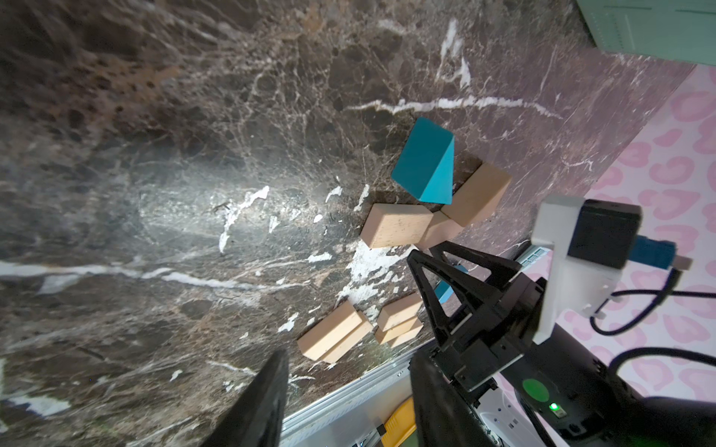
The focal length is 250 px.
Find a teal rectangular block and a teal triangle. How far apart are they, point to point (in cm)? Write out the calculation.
Teal rectangular block: at (423, 166), depth ≈ 15.2 cm
Teal triangle: at (438, 188), depth ≈ 15.9 cm
Offset in the image plane ≈ 1.6 cm
Depth offset = 15.9 − 15.2 = 0.7 cm
Straight-line distance = √(offset in the image plane² + depth offset²) = √(1.6² + 0.7²) = 1.7 cm
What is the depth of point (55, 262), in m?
0.097
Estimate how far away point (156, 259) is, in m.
0.118
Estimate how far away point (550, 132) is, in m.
0.274
